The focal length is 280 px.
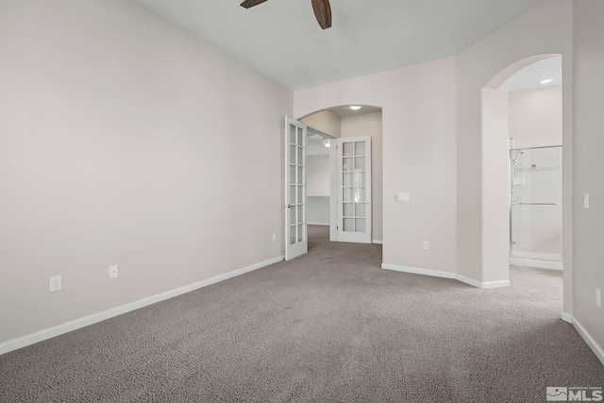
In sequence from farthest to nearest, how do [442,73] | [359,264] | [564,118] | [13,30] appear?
1. [359,264]
2. [442,73]
3. [564,118]
4. [13,30]

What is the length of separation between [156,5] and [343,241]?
541 centimetres

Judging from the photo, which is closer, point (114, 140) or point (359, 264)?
point (114, 140)

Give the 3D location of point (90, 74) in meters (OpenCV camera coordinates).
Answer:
(-1.78, -1.07, 2.35)

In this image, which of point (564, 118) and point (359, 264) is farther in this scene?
point (359, 264)

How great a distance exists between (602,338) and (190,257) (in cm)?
351

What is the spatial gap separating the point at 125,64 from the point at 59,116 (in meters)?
0.77

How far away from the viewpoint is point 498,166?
10.7 feet

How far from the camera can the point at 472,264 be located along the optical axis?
11.2 feet

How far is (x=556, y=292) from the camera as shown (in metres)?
3.14

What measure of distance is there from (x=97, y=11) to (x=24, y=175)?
150 cm

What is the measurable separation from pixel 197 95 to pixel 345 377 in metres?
3.17

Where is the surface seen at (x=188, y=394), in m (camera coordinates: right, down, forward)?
(-0.61, 1.03, 1.50)

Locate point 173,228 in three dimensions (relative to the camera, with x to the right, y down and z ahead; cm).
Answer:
(-138, 29, 301)

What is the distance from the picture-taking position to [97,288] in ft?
7.92

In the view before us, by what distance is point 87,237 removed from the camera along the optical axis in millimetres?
2342

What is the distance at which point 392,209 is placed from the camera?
412 centimetres

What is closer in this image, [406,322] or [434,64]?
[406,322]

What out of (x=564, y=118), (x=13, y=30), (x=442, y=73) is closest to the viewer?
(x=13, y=30)

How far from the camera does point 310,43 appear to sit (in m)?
3.38

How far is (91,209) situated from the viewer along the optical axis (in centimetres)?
236

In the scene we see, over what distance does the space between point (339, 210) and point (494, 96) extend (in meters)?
3.96

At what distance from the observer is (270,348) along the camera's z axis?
1954 millimetres
